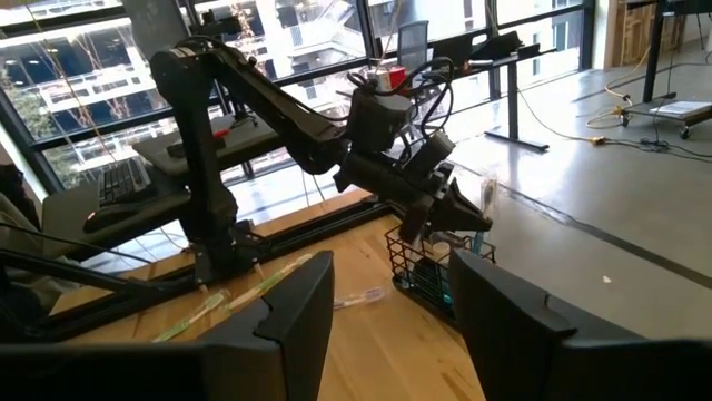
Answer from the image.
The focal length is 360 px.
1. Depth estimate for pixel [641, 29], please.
4.861 m
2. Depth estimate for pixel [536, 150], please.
3.084 m
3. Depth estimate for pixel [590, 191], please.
2.362 m
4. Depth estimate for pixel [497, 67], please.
2.613 m
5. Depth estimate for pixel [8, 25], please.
2.825 m
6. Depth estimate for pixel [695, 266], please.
1.609 m
